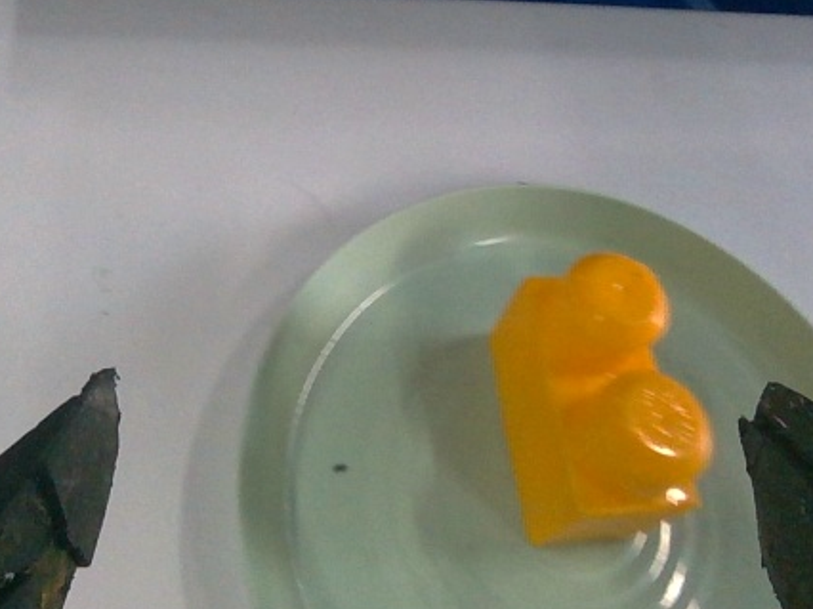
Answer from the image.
vertical offset of the green plate from the tool axis in the gripper frame? Roughly is fine. Don't use digits.
Ten centimetres down
How much reach is still needed along the approach axis to get level with the green plate? Roughly is fine. Don't use digits.
Five centimetres
